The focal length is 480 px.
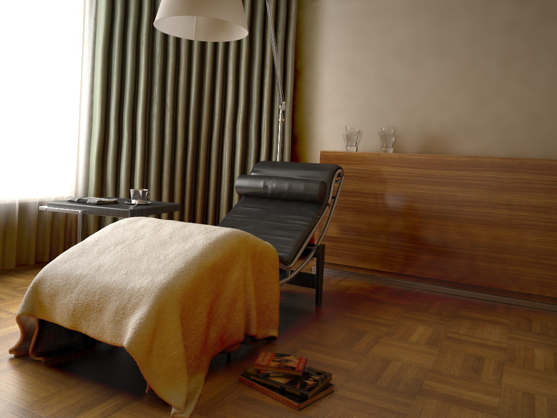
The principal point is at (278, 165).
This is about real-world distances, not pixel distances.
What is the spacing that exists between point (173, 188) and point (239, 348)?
184 centimetres

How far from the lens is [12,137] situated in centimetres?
299

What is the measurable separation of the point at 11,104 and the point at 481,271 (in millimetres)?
3106

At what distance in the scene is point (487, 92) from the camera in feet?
11.2

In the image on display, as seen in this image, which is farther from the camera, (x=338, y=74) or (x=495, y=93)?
(x=338, y=74)

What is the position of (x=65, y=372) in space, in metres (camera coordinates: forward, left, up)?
(1.73, 0.77, -0.74)

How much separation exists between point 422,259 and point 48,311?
2308mm

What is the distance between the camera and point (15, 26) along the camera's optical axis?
298cm

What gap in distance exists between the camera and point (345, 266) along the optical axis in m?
3.46

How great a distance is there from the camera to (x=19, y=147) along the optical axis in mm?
3015

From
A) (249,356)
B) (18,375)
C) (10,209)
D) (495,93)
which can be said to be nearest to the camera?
(18,375)

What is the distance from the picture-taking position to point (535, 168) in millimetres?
2888

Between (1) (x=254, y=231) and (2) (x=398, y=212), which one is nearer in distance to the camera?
(1) (x=254, y=231)

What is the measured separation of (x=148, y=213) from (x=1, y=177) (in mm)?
1085

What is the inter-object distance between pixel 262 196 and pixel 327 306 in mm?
738

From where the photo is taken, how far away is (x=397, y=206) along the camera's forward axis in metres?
3.27

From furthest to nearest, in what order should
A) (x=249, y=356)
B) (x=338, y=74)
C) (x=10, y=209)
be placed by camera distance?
(x=338, y=74)
(x=10, y=209)
(x=249, y=356)

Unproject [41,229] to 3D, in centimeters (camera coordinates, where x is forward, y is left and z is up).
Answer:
(323, 159, -43)

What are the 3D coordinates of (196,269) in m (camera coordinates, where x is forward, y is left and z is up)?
(1.69, 0.29, -0.36)

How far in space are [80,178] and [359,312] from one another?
216 cm

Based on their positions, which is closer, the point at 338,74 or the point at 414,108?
the point at 414,108

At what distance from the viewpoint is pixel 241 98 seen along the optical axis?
12.4 feet

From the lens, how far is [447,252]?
311 centimetres
